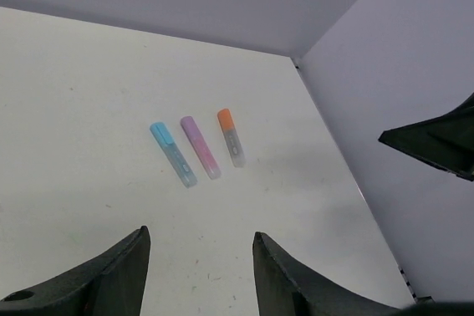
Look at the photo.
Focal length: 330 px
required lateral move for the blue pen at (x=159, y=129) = left
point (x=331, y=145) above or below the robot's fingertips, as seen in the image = above
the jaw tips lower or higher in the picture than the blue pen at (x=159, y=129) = lower
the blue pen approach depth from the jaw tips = 338 millimeters
